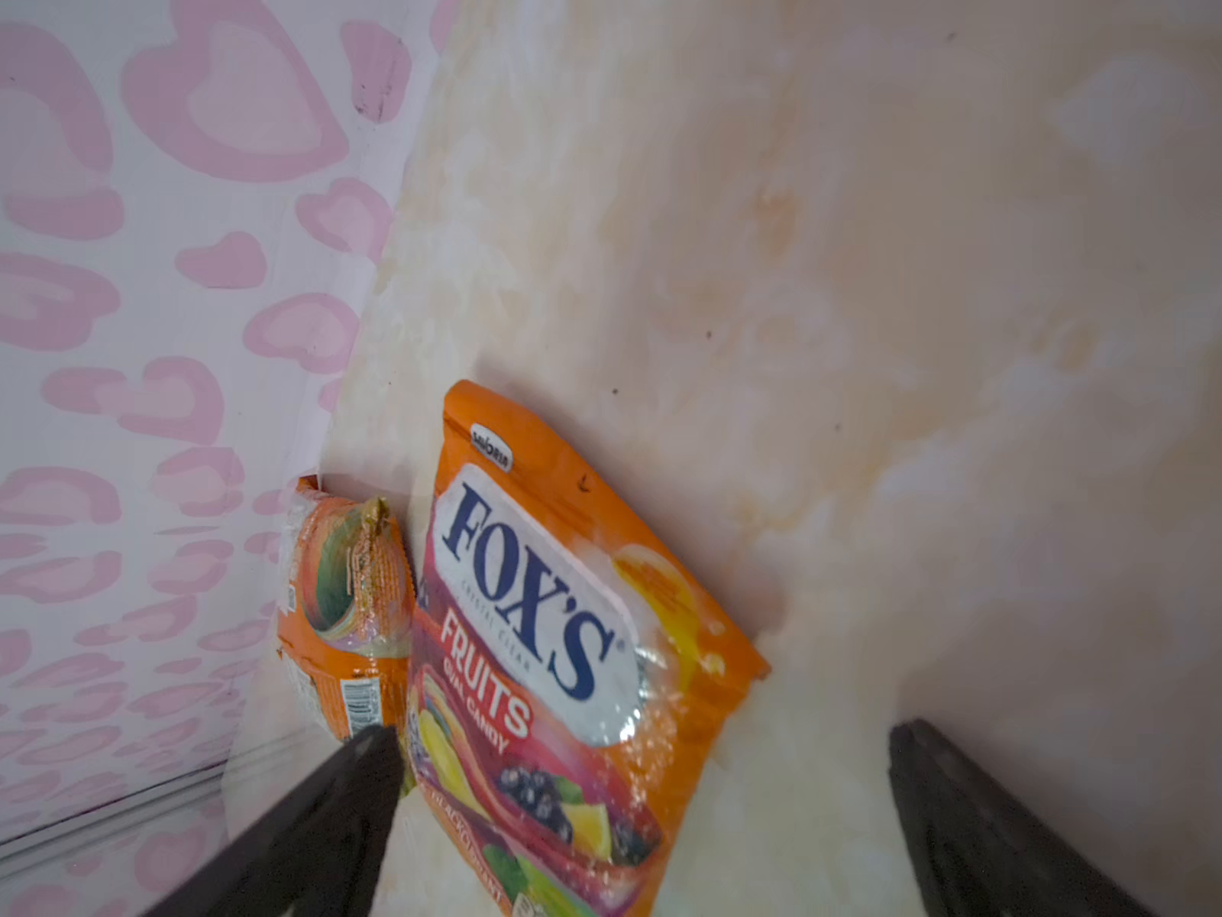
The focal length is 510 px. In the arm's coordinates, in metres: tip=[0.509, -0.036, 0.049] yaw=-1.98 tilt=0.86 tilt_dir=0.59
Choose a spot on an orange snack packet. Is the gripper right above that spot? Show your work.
Orange snack packet: pixel (583, 673)
Where the gripper would land: (701, 714)
Offset right in the image ≈ -0.028 m
Offset up in the image ≈ 0.002 m
Image right, in the arm's axes = (cos(yaw), sin(yaw)) = (cos(-1.98), sin(-1.98)) = (-0.398, -0.917)
Image up, in the arm's axes = (-sin(yaw), cos(yaw)) = (0.917, -0.398)
Move = offset right × image right + offset up × image up = -0.028 × (-0.398, -0.917) + 0.002 × (0.917, -0.398) = (0.013, 0.025) m
New position = tip + move = (0.509, -0.036) + (0.013, 0.025) = (0.522, -0.011) m
Length of the move = √(0.013² + 0.025²) = 0.028 m
Lined up (within 0.02 m)? 0.028 ≥ 0.02, so no
